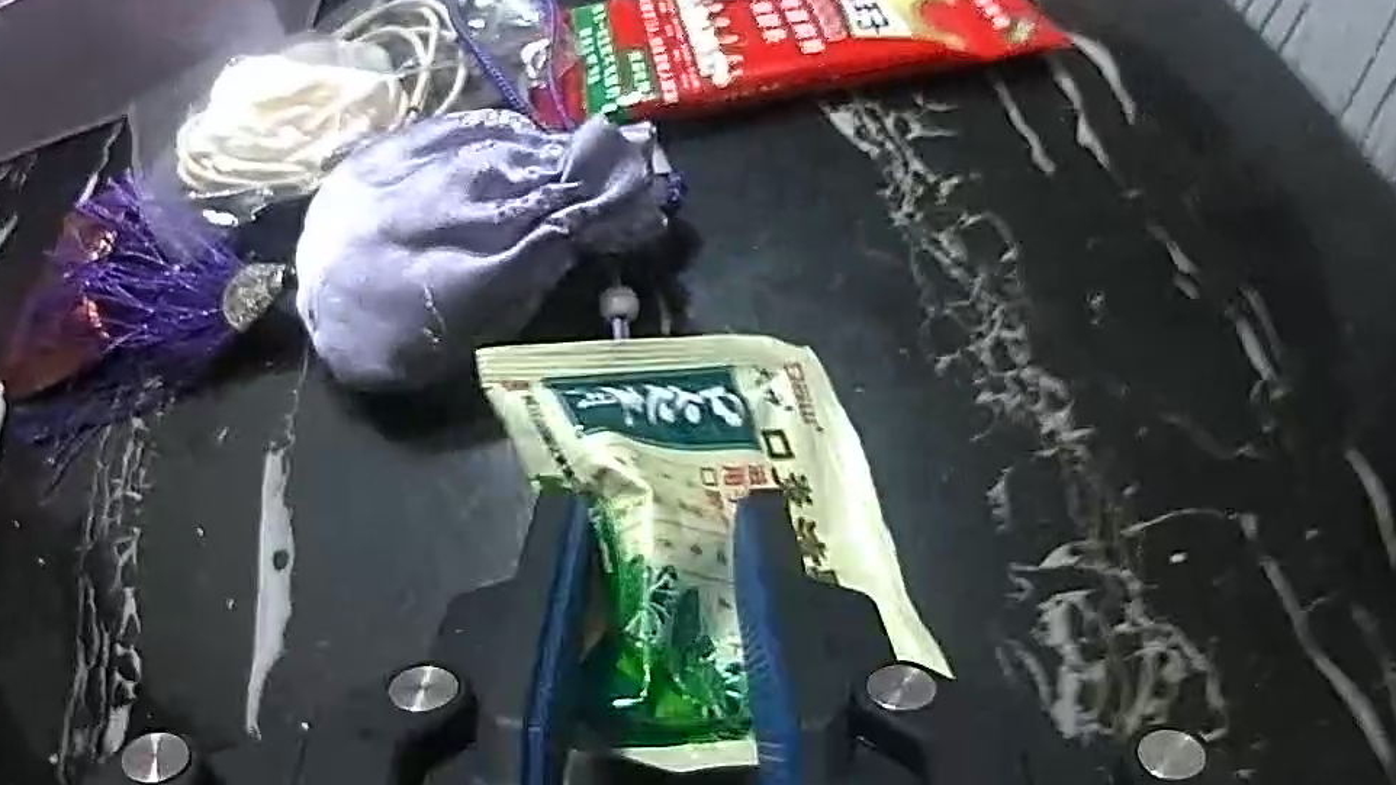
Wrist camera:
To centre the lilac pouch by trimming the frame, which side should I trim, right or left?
Right
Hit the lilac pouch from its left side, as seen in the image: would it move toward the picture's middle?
Yes
